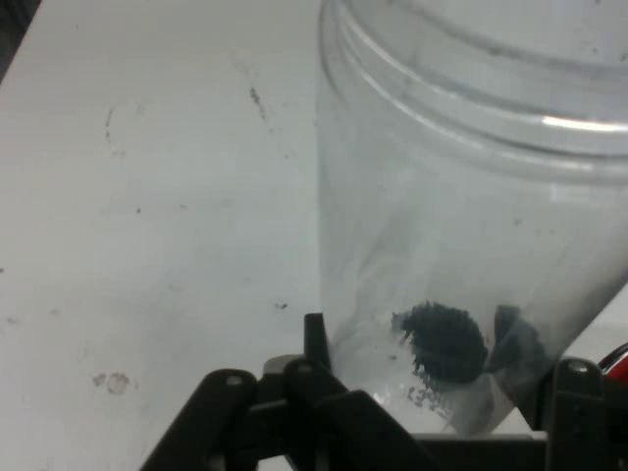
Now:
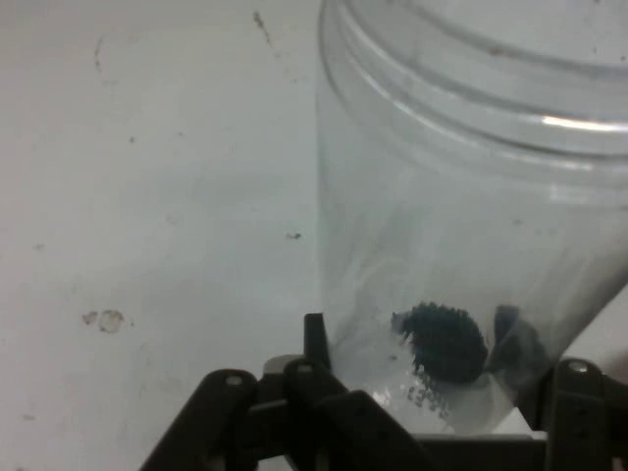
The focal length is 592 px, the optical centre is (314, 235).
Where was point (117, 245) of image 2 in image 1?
[123, 312]
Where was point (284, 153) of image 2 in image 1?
[274, 226]
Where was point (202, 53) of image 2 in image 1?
[203, 127]
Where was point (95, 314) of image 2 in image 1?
[104, 376]
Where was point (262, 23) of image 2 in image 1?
[258, 98]
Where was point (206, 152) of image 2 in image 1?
[204, 223]
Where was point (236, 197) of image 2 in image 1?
[231, 267]
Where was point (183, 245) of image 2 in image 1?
[182, 313]
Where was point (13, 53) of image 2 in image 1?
[30, 122]
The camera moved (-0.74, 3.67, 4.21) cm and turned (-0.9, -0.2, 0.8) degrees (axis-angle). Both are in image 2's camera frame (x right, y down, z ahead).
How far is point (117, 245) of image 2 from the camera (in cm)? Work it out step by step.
Same point in image 1: (123, 312)
Lens distortion: small
Without the rotation = (123, 312) rotated by (0.9, 0.2, -0.8) degrees = (127, 305)
Parallax in y = 305 − 245 = 60 px
Pixels from centre = 305 − 235 = 70 px
Depth = (focal length × move down − pixels from centre × move ahead) / parallax = (592 × 3.67 − 70 × 4.21) / 60 = (2172.64 − 294.7) / 60 = 1877.94 / 60 = 31.3 cm
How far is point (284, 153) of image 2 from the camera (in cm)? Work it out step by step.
Same point in image 1: (274, 226)
Lens distortion: small
Without the rotation = (274, 226) rotated by (0.9, 0.2, -0.8) degrees = (276, 217)
Parallax in y = 217 − 153 = 64 px
Pixels from centre = 217 − 235 = -18 px
Depth = (focal length × move down − pixels from centre × move ahead) / parallax = (592 × 3.67 − (-18) × 4.21) / 64 = (2172.64 − (-75.78)) / 64 = 2248.42 / 64 = 35.1 cm
